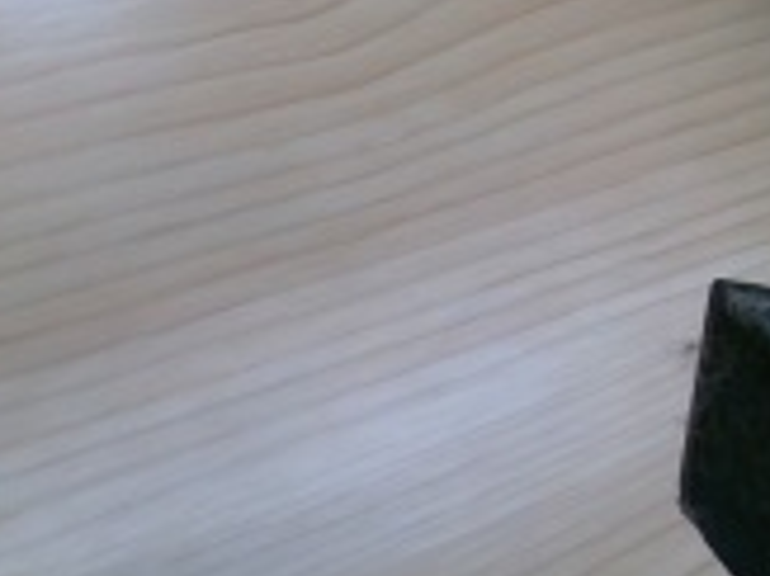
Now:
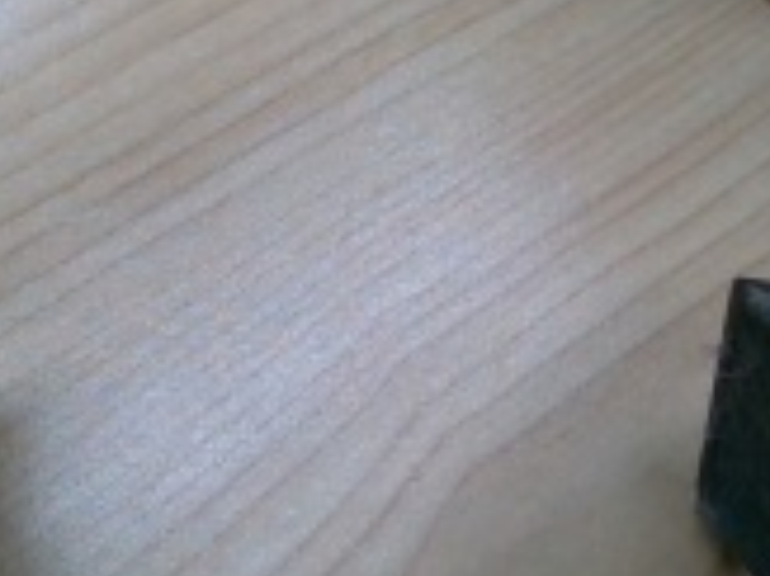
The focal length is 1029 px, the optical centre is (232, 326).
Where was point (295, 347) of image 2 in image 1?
hidden
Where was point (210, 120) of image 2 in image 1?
[702, 224]
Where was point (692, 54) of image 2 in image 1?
out of view
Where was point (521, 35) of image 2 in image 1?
out of view
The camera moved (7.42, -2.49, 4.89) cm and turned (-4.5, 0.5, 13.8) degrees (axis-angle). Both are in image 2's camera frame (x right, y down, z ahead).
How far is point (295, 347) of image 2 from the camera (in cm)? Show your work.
In image 1: hidden, so can't triangulate
Estimated depth: about 11.3 cm
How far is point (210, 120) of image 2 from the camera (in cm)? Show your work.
In image 1: (702, 224)
Lens distortion: small
Corrected for the turn = (702, 224) rotated by (4.5, -0.5, -13.8) degrees = (650, 33)
Parallax in x = 650 - 210 = 440 px
Pixels from centre = 650 - 232 = 418 px
Depth = (focal length * move right - pixels from centre * move ahead) / parallax = (1029 * 7.42 - 418 * 4.89) / 440 = (7635.18 - 2044.02) / 440 = 5591.16 / 440 = 12.7 cm
